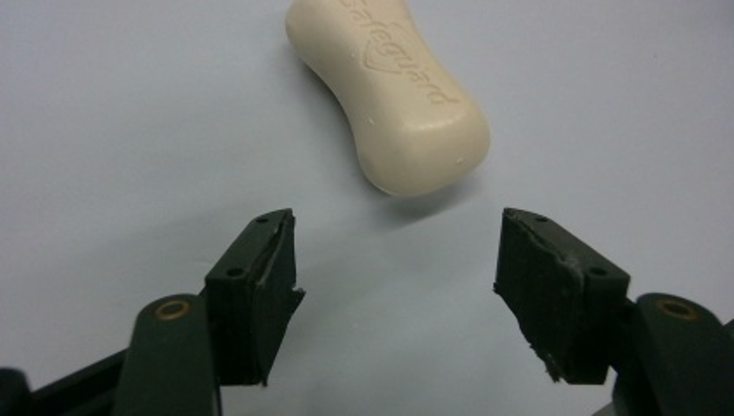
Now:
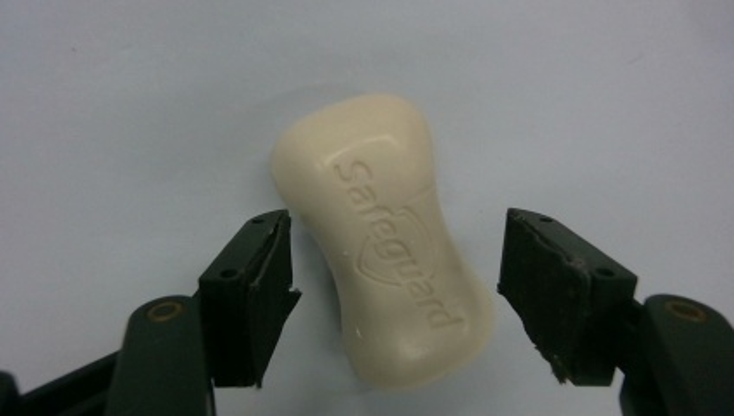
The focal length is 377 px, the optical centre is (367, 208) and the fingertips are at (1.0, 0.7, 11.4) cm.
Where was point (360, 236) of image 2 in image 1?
[363, 40]
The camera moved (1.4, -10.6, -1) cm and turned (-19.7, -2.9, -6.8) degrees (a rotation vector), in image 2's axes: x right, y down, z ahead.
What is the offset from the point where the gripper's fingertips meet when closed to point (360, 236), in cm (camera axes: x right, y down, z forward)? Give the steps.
Match in image 1: (363, 40)
Lens distortion: small
With the camera's turn undone = (363, 40) rotated by (19.7, 2.9, 6.8) degrees = (418, -151)
Parallax in y = -151 − 236 = -387 px
Pixels from centre = -151 − 208 = -359 px
Depth = (focal length × move down − pixels from centre × move ahead) / parallax = (377 × (-10.6) − (-359) × (-1)) / (-387) = (-3996.2 − 359) / (-387) = -4355.2 / (-387) = 11.3 cm
Right of the camera = (x − centre x) × depth / focal length = (360 − 367) × 11.3 / 377 = -0.2 cm
Down from the camera = (y − centre y) × depth / focal length = (236 − 208) × 11.3 / 377 = 0.8 cm
From the fingertips = (right, down, depth) − fingertips = (-0.2, 0.8, 11.3) − (1.0, 0.7, 11.4) = (-1.2, 0.1, -0.1) cm
Between the fingers? yes
